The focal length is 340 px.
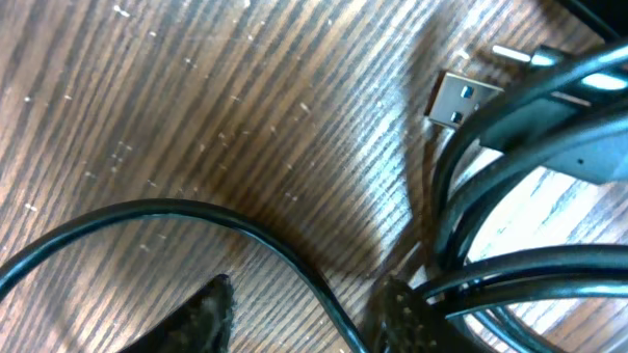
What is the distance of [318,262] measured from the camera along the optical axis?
0.335 ft

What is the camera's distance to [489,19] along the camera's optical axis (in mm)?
75

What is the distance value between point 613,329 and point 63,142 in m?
0.183

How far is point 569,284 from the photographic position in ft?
0.218

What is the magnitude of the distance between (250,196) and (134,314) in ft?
0.193

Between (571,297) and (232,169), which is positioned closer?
(571,297)

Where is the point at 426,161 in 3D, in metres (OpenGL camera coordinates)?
(0.030, 0.004, -0.089)

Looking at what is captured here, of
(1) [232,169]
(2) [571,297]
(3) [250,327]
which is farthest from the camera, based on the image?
(3) [250,327]

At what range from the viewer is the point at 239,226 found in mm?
93

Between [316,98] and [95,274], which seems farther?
[95,274]

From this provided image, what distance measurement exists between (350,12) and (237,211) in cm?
5.8

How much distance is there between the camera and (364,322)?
0.113 m

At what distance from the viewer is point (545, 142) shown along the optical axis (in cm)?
5.9

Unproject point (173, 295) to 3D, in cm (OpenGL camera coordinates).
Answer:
(-4.4, -3.7, -10.6)

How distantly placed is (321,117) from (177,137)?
0.120ft

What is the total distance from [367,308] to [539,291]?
2.13 inches

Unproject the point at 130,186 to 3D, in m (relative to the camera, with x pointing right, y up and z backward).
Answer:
(-0.049, -0.003, -0.090)

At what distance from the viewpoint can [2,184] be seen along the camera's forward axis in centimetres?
8.9

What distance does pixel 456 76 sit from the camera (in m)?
0.079

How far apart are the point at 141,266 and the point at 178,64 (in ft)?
0.201

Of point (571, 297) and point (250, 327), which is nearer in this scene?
point (571, 297)

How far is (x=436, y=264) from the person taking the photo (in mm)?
92

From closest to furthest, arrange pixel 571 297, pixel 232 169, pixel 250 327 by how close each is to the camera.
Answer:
pixel 571 297 < pixel 232 169 < pixel 250 327
